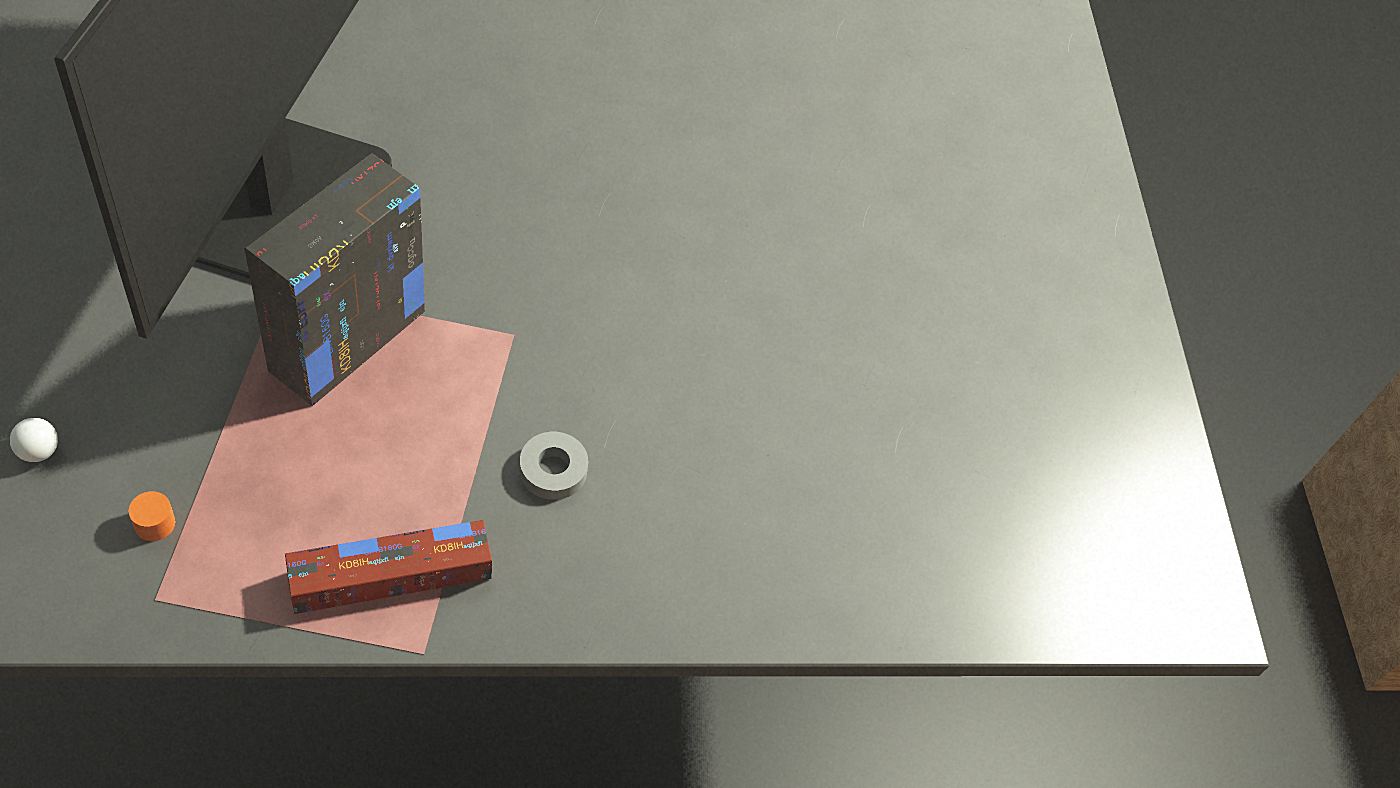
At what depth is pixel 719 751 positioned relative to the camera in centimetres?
241.0

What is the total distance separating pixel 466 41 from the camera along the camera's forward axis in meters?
1.887

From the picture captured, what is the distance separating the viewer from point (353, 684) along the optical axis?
2396mm

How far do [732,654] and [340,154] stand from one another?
73.1cm

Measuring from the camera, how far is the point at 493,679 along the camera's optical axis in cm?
242.9

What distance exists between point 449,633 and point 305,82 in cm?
61.2

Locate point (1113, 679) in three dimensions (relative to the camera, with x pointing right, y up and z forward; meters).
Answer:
(0.686, -0.474, 2.564)

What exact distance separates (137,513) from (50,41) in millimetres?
668

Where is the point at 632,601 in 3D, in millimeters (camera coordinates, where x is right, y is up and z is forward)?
(-66, -202, 1504)

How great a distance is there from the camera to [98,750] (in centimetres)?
229.1

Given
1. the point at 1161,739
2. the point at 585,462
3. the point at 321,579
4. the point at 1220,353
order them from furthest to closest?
1. the point at 1220,353
2. the point at 1161,739
3. the point at 585,462
4. the point at 321,579

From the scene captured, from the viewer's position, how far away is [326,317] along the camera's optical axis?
1491 millimetres

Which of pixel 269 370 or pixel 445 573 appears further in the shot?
pixel 269 370

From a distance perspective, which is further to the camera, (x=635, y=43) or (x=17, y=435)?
(x=635, y=43)

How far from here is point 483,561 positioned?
146.3 centimetres

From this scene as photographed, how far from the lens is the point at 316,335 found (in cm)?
149.6

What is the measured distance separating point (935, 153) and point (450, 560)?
80.9cm
